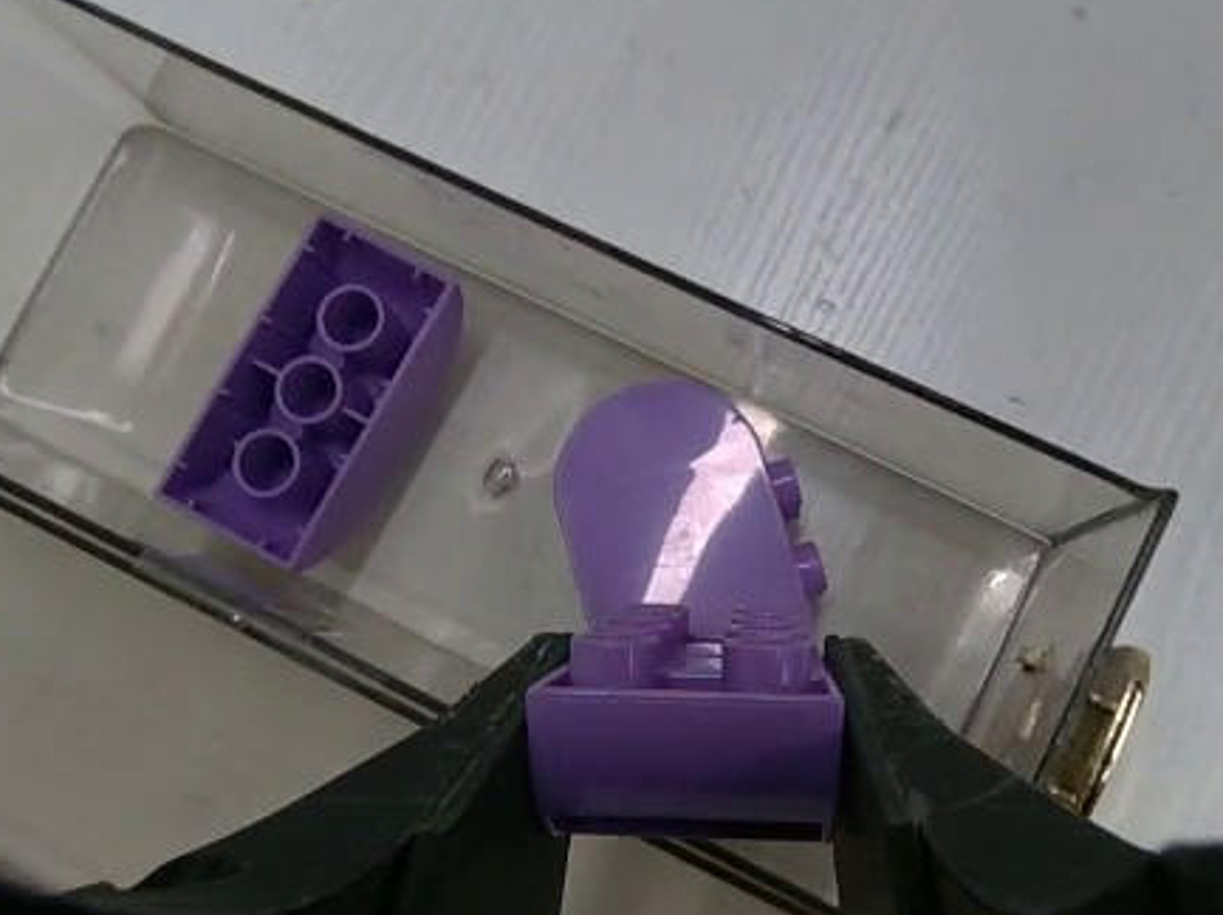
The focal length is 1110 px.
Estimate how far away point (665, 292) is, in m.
0.233
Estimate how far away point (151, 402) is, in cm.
23.6
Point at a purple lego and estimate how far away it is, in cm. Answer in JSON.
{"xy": [309, 430], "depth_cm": 21.4}
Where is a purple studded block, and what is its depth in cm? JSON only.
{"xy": [670, 506], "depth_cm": 19.6}
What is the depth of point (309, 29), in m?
0.245
